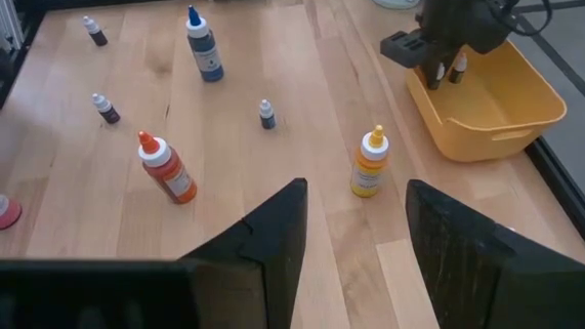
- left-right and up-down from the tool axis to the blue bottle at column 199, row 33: 18.4 centimeters left / 3.6 centimeters up
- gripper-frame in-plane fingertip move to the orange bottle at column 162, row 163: 17.6 centimeters left / 8.1 centimeters down
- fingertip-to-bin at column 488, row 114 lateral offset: 22.4 centimeters right
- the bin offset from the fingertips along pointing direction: 37.2 centimeters
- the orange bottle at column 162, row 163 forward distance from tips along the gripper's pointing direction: 20.6 centimeters
